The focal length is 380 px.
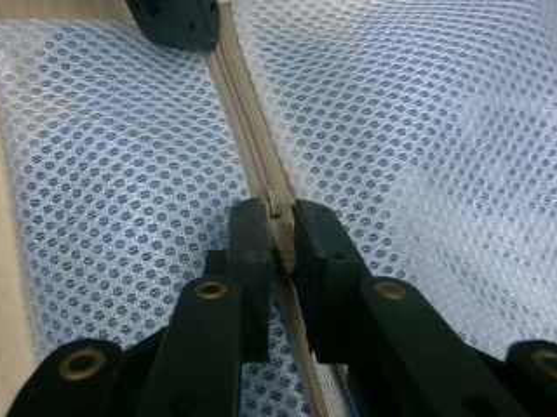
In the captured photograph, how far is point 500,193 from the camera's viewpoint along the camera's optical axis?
0.131 metres

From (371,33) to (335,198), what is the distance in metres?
0.069

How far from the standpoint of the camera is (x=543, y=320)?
121 mm

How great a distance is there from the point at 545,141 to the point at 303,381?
0.120 m

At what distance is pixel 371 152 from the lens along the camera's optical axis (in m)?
0.116

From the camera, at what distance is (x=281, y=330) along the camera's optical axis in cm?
9.3

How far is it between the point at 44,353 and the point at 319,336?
0.067m

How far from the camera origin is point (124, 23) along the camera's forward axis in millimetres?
114

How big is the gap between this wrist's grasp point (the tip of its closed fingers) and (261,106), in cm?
3.8

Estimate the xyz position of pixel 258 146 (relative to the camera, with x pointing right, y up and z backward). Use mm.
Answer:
(-6, 18, -110)

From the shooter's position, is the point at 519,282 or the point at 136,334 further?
the point at 519,282

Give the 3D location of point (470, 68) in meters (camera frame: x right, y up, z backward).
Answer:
(0.066, 0.048, -0.135)

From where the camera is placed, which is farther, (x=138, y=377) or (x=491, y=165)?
(x=491, y=165)

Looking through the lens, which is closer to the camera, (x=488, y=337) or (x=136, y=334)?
(x=136, y=334)

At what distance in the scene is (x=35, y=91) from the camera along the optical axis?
0.094 meters

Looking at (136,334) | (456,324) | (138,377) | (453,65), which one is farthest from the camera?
(453,65)

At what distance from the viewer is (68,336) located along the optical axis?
0.086m

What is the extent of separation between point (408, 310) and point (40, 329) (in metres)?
0.084

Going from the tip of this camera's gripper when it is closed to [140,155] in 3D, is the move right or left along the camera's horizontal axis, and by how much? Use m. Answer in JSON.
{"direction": "left", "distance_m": 0.035}

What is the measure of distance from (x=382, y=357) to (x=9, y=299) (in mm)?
113

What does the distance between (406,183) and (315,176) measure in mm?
28

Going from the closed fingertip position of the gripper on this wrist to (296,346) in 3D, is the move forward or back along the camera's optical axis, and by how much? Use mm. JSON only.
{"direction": "back", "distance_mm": 20}

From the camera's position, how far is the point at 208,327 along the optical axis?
0.057 metres

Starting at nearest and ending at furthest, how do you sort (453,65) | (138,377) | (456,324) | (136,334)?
(138,377)
(136,334)
(456,324)
(453,65)

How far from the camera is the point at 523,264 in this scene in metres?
0.125

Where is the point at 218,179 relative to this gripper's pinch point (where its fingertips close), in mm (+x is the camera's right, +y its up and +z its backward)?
(-15, 14, 10)

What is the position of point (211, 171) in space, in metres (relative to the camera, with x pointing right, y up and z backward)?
(-0.018, 0.010, -0.102)
